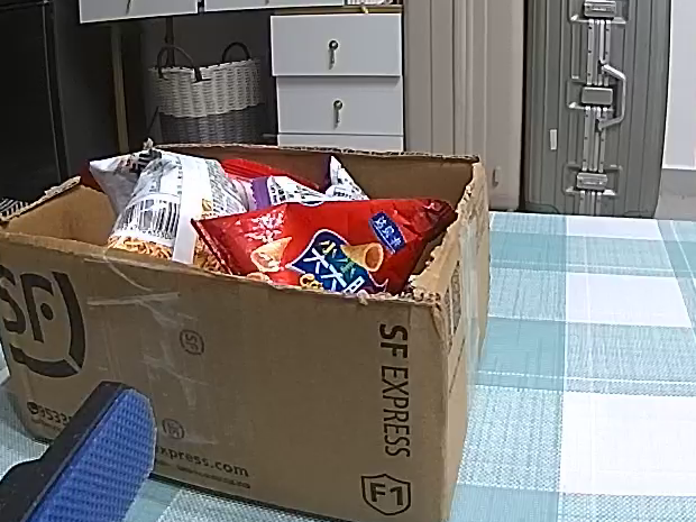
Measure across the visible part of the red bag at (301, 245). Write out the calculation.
Actual size ≈ 8.3 cm
Edge pixels: (208, 245), (424, 245)
Apparent size = 424 − 208 = 216 px
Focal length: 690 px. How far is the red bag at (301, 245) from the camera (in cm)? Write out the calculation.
Distance from the camera = focal length × actual size ÷ apparent size = 690 × 8.3 ÷ 216 = 26.5 cm
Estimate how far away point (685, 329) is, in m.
0.401
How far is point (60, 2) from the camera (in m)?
1.982
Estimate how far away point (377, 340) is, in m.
0.212
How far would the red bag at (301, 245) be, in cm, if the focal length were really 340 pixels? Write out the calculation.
Distance from the camera = focal length × actual size ÷ apparent size = 340 × 8.3 ÷ 216 = 13.1 cm
